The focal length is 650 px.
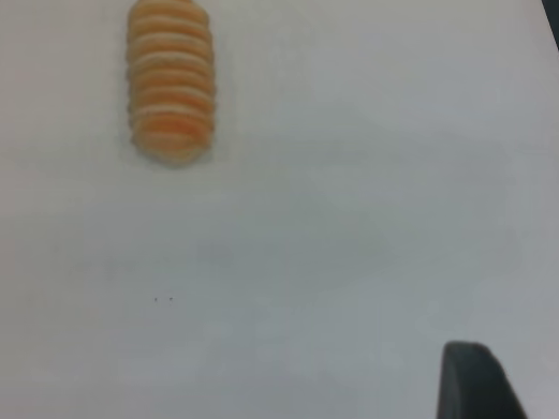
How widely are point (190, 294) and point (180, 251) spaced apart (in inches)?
1.28

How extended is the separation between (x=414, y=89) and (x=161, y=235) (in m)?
0.236

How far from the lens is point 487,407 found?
0.098m

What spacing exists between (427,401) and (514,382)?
6.0 cm

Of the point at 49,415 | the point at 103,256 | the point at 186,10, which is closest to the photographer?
the point at 49,415

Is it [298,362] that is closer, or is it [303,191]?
[298,362]

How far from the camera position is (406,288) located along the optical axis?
0.449m

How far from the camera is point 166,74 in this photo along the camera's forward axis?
470mm

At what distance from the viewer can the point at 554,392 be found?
422mm

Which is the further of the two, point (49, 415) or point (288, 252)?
point (288, 252)

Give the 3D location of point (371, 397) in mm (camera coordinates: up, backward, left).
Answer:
(-120, -413, -59)

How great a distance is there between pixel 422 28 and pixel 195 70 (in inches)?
8.12

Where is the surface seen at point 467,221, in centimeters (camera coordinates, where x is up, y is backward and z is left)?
(-0.9, -47.8, -13.7)

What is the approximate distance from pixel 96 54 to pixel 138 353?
247 millimetres

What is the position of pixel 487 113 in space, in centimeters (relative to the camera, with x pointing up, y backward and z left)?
(7.7, -52.5, -16.6)

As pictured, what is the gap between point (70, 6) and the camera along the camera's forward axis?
544 millimetres

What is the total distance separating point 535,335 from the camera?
440 mm

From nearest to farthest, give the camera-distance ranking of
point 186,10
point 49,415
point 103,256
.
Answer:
point 49,415 < point 103,256 < point 186,10

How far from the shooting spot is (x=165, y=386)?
40.7 centimetres

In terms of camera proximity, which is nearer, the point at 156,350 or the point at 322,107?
the point at 156,350

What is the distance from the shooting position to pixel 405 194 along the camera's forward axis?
0.485 m

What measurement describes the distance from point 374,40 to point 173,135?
20.3 cm

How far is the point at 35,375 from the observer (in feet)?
1.328
